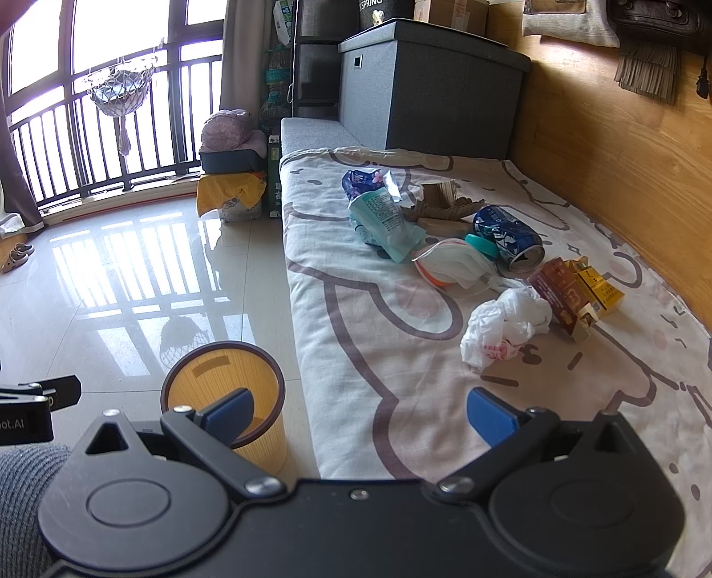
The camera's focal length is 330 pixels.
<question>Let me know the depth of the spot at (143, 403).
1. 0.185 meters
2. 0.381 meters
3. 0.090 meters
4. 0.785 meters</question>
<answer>4</answer>
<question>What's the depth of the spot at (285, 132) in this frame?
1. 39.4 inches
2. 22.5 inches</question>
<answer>1</answer>
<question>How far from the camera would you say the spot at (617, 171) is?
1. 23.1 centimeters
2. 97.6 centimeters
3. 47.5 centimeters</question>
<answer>3</answer>
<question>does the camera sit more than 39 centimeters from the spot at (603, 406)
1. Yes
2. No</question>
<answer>2</answer>
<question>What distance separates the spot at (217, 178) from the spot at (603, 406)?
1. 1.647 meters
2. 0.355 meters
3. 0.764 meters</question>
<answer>1</answer>
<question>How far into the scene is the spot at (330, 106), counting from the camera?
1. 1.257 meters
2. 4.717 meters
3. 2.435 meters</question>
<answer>1</answer>
